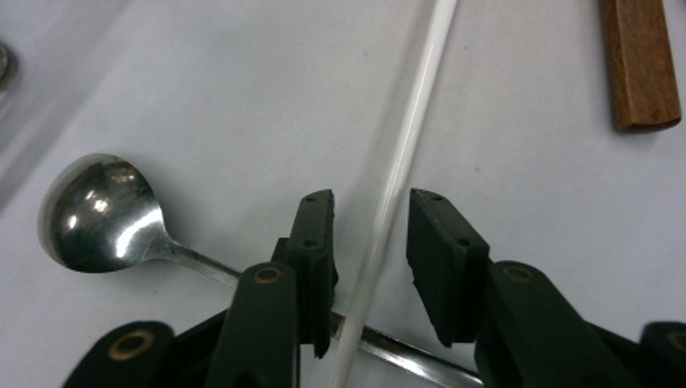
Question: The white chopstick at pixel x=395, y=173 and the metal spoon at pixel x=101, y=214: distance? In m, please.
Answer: Just about 0.096m.

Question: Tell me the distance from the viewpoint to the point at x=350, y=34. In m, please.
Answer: Around 0.126m.

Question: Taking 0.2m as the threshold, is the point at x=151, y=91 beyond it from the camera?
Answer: no

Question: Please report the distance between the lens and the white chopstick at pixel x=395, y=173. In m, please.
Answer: Roughly 0.121m from the viewpoint.

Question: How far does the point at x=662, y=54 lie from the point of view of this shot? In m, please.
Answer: Looks like 0.114m.

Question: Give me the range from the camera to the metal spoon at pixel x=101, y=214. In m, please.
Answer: Maybe 0.109m.

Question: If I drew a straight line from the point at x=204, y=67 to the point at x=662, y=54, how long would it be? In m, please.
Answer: The distance is about 0.153m.

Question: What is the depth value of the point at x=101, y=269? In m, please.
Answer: Somewhere near 0.105m.

